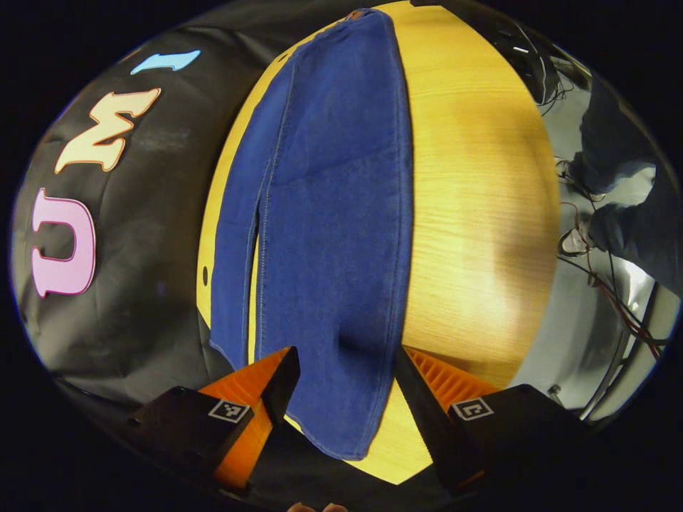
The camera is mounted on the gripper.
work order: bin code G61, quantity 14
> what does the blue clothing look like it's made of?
denim
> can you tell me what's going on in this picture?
a gripper with two orange and black fingers is positioned over a pair of folded blue jeans on a wooden surface, with some colourful letters on black material off to the left.
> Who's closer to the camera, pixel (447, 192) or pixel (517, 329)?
Pixel (517, 329).
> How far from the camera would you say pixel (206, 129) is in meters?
0.541 m.
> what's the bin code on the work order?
it's G61
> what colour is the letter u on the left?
the letter u is pink.
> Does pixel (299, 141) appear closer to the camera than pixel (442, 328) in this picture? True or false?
False.
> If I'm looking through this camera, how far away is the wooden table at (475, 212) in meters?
0.106 m.
